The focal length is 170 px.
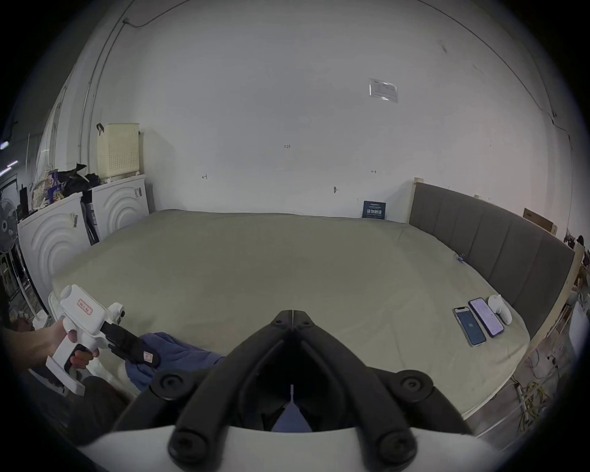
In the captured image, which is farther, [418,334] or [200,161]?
[200,161]

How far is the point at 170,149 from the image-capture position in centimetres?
109.1

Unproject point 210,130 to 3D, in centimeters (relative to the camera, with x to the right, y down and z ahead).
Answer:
(-62.3, -77.9, 103.5)

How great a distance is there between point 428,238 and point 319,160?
827 millimetres

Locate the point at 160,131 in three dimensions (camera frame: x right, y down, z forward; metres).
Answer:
(-1.156, -0.899, 1.029)

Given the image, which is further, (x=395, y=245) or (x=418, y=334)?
(x=395, y=245)

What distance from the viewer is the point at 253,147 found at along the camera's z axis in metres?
1.08

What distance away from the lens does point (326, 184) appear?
114.2cm

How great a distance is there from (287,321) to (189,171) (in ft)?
4.80

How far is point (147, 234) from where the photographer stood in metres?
0.75

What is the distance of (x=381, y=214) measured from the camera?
1.18 meters

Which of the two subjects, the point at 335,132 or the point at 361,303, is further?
the point at 335,132

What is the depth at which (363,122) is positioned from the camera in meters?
0.96

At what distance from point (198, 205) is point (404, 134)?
1.66 metres

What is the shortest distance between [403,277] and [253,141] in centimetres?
116.5

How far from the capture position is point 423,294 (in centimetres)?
41.8

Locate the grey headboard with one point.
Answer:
(498,237)

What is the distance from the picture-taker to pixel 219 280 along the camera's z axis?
48.5 centimetres
